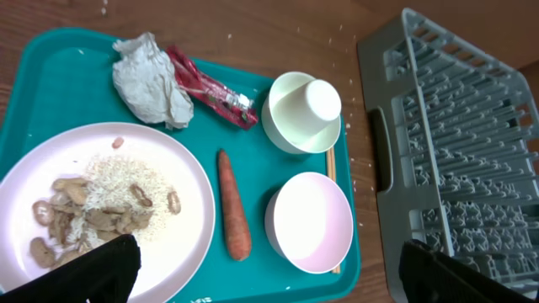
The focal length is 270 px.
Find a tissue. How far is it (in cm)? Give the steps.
Pixel: (157, 101)
Endpoints: (122, 99), (174, 72)
Size in pixels = sqrt((174 - 122)^2 + (99 - 72)^2) = 59 px
Physical size ≈ 6.3 cm
Distance = focal length * physical size / size in pixels = 270 * 6.3 / 59 = 28.8 cm
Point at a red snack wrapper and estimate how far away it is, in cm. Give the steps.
Pixel: (231, 104)
Endpoints: (172, 63), (256, 122)
Size in pixels = sqrt((256 - 172)^2 + (122 - 63)^2) = 103 px
Physical size ≈ 12.2 cm
Distance = focal length * physical size / size in pixels = 270 * 12.2 / 103 = 32.0 cm
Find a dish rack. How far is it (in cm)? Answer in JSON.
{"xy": [450, 104], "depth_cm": 56.5}
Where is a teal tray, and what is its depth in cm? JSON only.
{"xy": [64, 96], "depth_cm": 28.0}
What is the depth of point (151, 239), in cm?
27.6
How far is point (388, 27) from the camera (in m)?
0.500
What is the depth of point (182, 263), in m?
0.287
